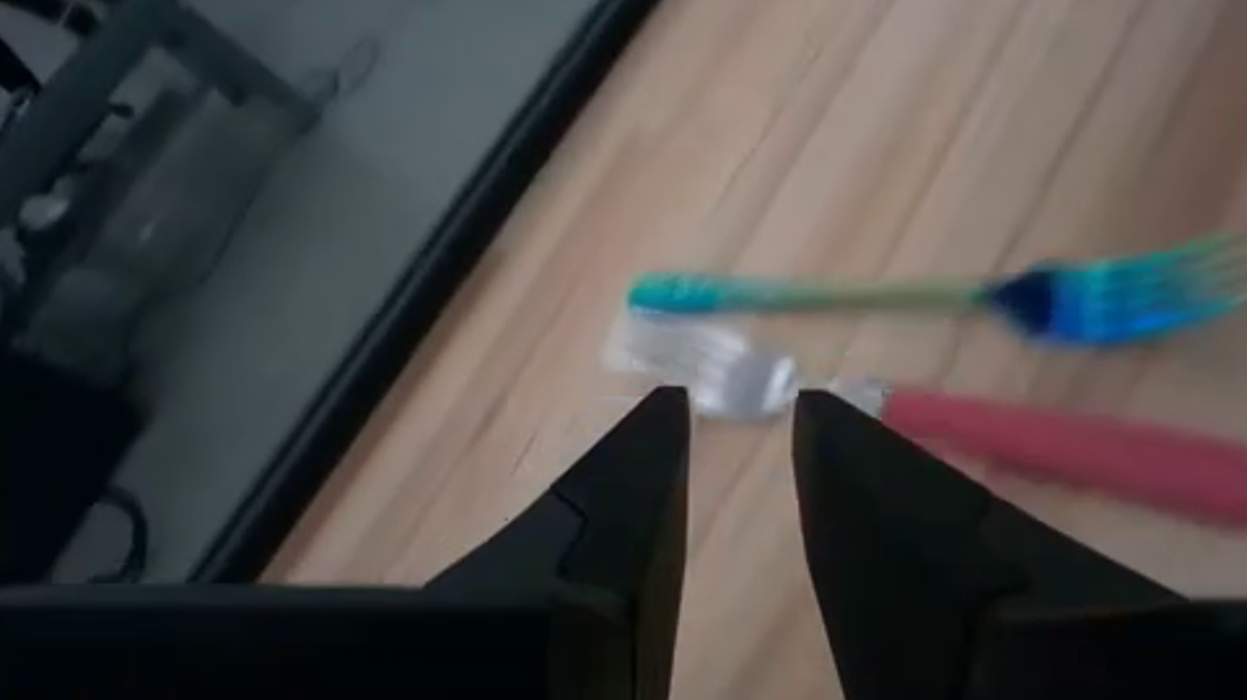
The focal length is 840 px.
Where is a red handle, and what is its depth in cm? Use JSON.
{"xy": [1173, 467], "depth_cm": 20.4}
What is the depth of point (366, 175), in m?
2.23
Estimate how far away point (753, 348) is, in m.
0.29
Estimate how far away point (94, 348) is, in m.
2.44
